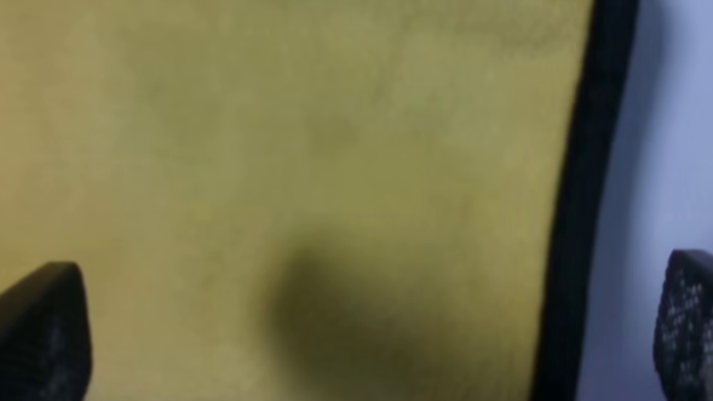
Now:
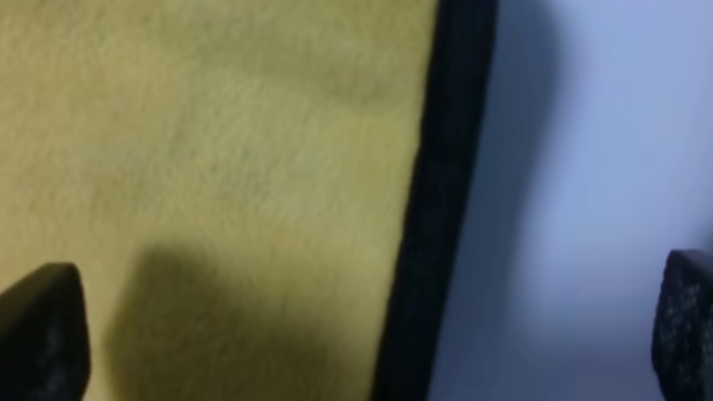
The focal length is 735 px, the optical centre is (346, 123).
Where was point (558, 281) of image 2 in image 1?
[689, 214]
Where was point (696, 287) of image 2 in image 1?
on the gripper
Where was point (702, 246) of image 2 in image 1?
out of view
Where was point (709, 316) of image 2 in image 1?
on the gripper
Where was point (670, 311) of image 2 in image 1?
on the gripper
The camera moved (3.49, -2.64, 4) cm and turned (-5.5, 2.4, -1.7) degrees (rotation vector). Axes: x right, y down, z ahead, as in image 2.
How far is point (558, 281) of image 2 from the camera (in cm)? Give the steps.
In image 1: (689, 214)
Lens distortion: small
Without the rotation = (689, 214) rotated by (5.5, -2.4, 1.7) degrees = (648, 151)
Parallax in y = 151 - 281 = -130 px
Pixels from centre = 151 - 123 = 28 px
Depth = (focal length * move down - pixels from centre * move ahead) / parallax = (735 * (-2.64) - 28 * 4) / (-130) = (-1940.4 - 112) / (-130) = -2052.4 / (-130) = 15.8 cm
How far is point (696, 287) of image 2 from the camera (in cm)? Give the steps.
In image 1: it moves with the camera, so can't triangulate
Depth ≈ 10.4 cm
